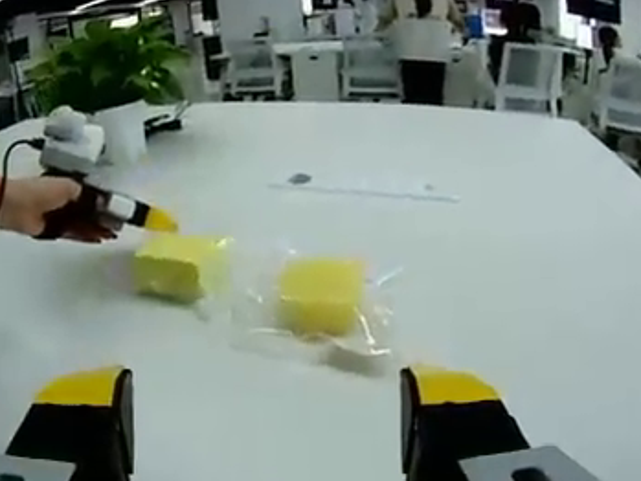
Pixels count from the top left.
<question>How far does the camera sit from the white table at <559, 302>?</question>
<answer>35.5 cm</answer>
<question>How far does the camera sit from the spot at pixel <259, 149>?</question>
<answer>78.9 cm</answer>
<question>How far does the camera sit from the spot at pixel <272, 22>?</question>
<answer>481.0 cm</answer>
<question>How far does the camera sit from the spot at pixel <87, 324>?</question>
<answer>34.9 cm</answer>
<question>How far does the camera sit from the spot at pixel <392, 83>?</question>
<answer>297.3 cm</answer>
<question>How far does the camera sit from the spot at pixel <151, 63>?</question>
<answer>70.7 cm</answer>
